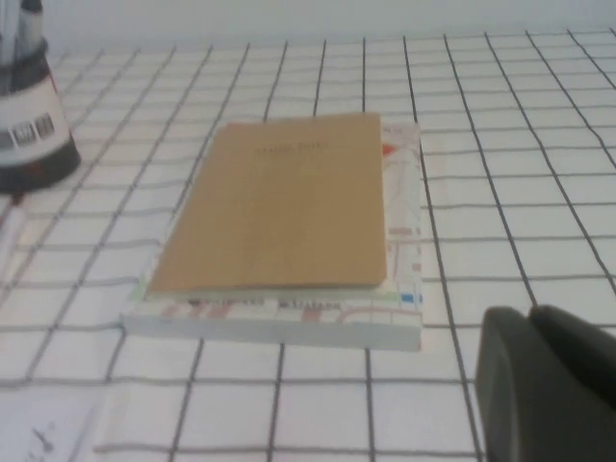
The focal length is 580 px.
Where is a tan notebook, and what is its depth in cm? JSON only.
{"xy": [283, 211], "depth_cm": 39.2}
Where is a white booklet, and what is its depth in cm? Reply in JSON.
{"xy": [381, 317], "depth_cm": 31.9}
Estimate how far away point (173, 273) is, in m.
0.358
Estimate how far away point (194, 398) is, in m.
0.309
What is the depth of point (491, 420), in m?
0.111
